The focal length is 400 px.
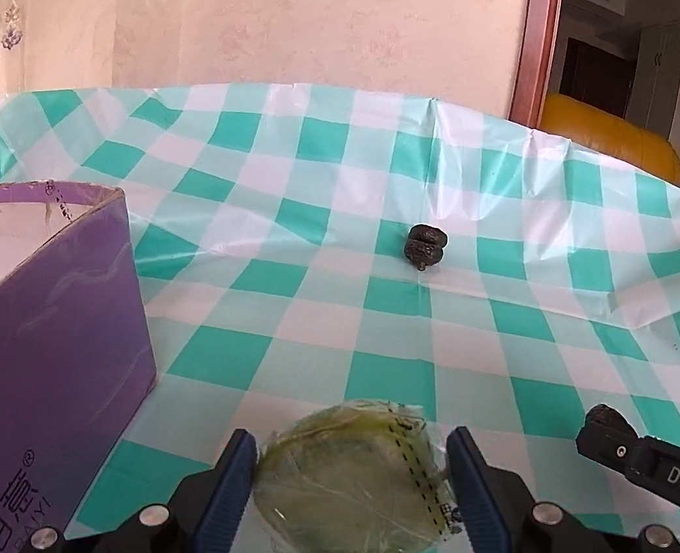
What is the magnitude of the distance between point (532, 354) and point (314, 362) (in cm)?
17.4

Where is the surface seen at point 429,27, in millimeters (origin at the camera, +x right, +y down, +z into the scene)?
(177, -531, 711)

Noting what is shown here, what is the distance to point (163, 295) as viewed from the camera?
31.7 cm

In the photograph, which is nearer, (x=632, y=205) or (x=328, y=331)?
(x=328, y=331)

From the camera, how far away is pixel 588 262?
0.411 meters

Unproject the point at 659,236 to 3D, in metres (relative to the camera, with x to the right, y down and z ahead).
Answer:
(0.406, -0.069, 0.395)

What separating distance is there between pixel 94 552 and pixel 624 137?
5.460 feet

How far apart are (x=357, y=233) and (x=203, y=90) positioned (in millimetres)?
297

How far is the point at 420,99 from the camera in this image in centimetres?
45.7

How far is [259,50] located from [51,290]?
876 millimetres

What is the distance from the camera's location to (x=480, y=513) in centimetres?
7.3

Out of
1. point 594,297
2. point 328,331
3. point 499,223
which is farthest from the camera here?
point 499,223

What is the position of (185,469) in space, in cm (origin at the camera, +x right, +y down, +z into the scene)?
(-7.9, 9.4, 17.4)

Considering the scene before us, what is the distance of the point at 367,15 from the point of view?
2.398ft

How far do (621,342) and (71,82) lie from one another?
107.9 centimetres

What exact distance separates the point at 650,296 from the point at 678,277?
4.5 centimetres

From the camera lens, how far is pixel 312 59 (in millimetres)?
802

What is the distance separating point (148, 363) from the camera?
213mm

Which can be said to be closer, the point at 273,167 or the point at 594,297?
the point at 594,297

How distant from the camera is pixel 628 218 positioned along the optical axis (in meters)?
0.415

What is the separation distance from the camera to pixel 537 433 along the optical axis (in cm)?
21.4

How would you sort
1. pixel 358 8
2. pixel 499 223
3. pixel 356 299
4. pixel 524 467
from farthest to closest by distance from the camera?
1. pixel 358 8
2. pixel 499 223
3. pixel 356 299
4. pixel 524 467

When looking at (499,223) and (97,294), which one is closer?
(97,294)
